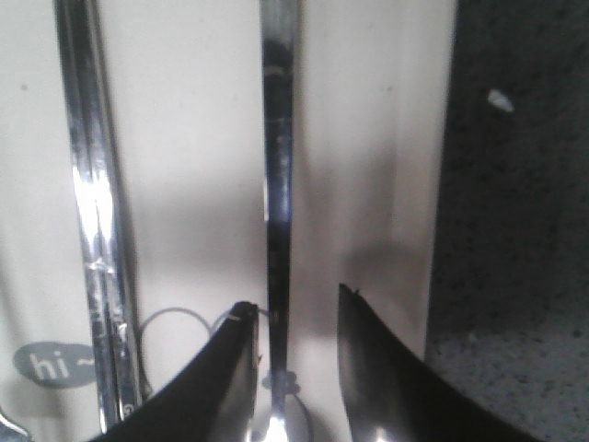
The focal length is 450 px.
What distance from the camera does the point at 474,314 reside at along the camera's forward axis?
134mm

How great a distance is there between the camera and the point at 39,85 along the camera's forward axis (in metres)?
0.119

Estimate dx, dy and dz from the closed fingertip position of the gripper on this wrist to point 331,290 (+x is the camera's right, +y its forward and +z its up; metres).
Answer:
(0.009, 0.017, 0.008)

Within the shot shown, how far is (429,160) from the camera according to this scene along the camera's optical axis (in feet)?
0.392

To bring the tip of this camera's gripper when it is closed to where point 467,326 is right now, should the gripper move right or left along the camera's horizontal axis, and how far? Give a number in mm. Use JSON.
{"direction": "right", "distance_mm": 49}

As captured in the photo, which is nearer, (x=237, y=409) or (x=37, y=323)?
(x=237, y=409)

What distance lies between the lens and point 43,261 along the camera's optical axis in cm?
13.6

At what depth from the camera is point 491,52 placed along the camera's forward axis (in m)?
0.111

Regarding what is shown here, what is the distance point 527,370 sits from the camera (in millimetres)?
139

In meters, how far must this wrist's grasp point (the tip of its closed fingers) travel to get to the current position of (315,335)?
0.023

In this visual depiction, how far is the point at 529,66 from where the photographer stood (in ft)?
0.367

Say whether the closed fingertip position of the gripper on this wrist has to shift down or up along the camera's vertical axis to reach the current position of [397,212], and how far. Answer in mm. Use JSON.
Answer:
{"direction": "up", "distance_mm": 31}

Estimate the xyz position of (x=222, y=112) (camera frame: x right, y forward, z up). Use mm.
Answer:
(-18, 119, 25)

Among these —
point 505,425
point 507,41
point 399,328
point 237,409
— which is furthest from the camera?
point 399,328

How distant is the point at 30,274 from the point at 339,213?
0.094 m

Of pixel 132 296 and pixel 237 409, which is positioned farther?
pixel 132 296

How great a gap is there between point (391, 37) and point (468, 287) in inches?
2.86

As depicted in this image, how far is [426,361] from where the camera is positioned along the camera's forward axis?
5.51 inches

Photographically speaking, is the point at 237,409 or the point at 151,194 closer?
the point at 237,409

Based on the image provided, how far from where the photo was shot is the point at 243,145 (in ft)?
0.397

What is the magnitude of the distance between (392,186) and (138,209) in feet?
0.234

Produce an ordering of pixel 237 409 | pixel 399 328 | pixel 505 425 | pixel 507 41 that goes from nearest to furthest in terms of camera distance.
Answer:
1. pixel 505 425
2. pixel 237 409
3. pixel 507 41
4. pixel 399 328

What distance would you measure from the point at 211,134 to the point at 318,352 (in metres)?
0.073

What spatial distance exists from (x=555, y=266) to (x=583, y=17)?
2.55 inches

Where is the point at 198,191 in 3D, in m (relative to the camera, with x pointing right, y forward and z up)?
(-0.026, 0.126, 0.005)

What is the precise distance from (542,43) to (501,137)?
0.024m

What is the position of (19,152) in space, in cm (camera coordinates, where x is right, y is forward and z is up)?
(-7.5, 12.5, 1.6)
